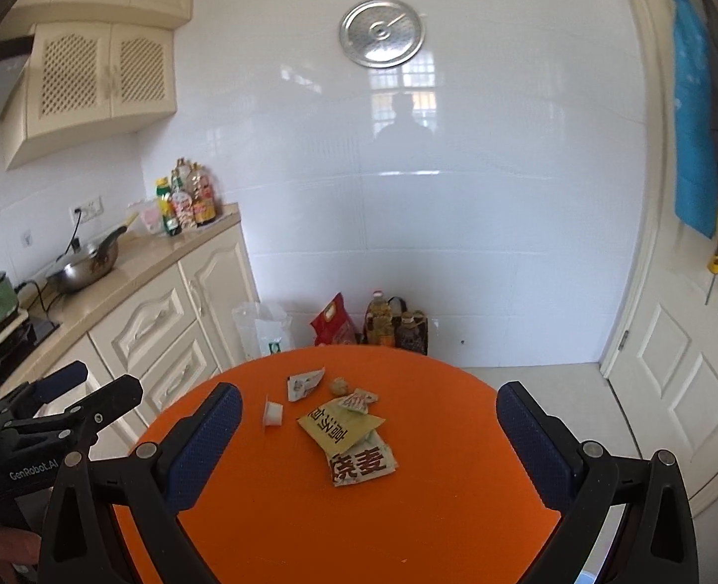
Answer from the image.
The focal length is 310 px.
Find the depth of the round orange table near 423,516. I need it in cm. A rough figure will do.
25cm.
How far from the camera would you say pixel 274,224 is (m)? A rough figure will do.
1.22m.
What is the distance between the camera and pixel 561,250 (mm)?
1037mm.
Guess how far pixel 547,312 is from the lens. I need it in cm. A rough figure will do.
118cm.
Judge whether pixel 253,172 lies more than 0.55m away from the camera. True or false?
True.
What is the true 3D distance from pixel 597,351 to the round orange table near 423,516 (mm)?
1513mm.
